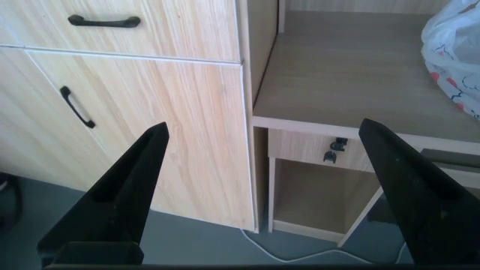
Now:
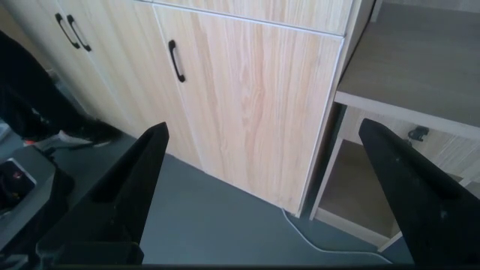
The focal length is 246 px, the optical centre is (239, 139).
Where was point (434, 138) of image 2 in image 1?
[354, 146]
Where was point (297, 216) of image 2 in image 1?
[256, 232]
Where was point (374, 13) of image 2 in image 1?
[280, 24]
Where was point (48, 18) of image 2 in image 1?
out of view
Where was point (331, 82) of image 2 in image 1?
[243, 108]
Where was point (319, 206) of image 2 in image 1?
[274, 219]
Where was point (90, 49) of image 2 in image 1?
out of view
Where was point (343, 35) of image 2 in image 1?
[240, 62]
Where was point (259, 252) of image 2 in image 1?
out of view
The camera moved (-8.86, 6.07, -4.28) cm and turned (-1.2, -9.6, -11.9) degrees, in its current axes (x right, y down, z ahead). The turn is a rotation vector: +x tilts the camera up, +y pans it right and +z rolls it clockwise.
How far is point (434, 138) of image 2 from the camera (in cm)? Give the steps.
Match in image 1: (354, 146)
Lens distortion: small
With the camera's turn undone = (354, 146) rotated by (1.2, 9.6, 11.9) degrees = (405, 172)
Disparity in y = 172 - 138 = 34 px
Pixels from centre = 172 - 139 = 33 px
Depth = (focal length * move down - pixels from centre * move ahead) / disparity = (246 * 6.07 - 33 * (-4.28)) / 34 = (1493.22 - (-141.24)) / 34 = 1634.46 / 34 = 48.1 cm
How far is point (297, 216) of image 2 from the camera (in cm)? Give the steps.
Match in image 1: (256, 232)
Lens distortion: small
With the camera's turn undone = (256, 232) rotated by (1.2, 9.6, 11.9) degrees = (278, 234)
Disparity in x = 278 - 297 = -19 px
Pixels from centre = 278 - 239 = 39 px
Depth = (focal length * move right - pixels from centre * move ahead) / disparity = (246 * (-8.86) - 39 * (-4.28)) / (-19) = (-2179.56 - (-166.92)) / (-19) = -2012.64 / (-19) = 105.9 cm
